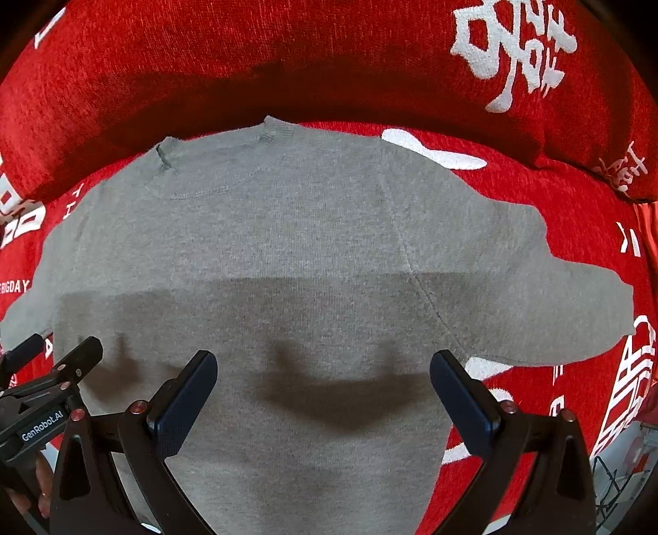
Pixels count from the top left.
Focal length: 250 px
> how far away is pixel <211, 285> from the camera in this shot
Estimated at 18.0 cm.
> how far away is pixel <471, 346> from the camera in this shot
Estimated at 16.8 cm.
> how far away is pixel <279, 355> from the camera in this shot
Estimated at 16.8 cm.
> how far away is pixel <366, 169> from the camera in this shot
Estimated at 19.8 cm.
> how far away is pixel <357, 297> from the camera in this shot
Estimated at 17.4 cm.
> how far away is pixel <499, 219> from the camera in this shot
Estimated at 18.6 cm.
